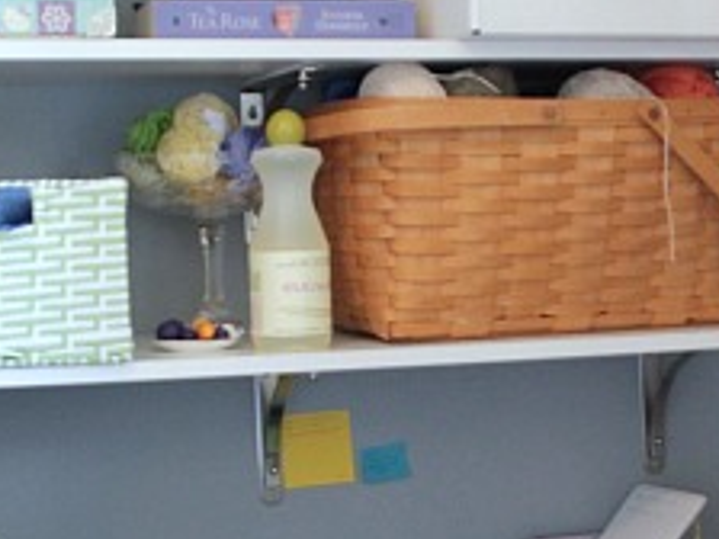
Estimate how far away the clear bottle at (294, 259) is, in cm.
193.8
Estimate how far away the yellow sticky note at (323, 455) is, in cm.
224.8
